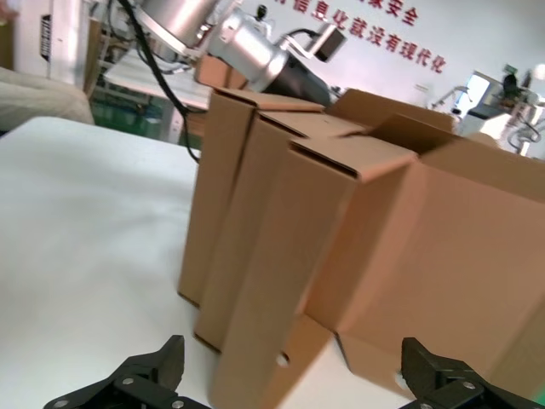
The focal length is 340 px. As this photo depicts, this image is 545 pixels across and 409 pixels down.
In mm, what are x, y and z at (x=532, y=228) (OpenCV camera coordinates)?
(256, 22, 327)

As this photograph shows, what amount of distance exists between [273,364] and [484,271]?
0.843ft

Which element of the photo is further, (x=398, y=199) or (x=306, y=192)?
(x=398, y=199)

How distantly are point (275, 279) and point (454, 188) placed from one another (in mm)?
229

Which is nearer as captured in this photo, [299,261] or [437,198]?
[299,261]

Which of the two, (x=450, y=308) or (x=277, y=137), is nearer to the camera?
(x=277, y=137)

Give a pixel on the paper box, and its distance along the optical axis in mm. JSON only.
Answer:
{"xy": [281, 256], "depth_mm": 224}

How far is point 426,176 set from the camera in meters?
0.346

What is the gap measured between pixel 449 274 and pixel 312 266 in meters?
0.234

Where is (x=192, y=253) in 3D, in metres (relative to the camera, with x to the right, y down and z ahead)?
(-0.087, 0.050, 0.357)

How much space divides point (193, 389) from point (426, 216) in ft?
0.952

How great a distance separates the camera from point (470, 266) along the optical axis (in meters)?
0.357

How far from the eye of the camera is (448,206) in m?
0.350

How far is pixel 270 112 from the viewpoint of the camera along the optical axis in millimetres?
282

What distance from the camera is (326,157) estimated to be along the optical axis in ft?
0.663

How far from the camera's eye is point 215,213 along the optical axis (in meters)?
0.328

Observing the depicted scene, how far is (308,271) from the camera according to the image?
0.212 meters

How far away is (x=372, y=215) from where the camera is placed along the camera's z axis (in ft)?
1.174
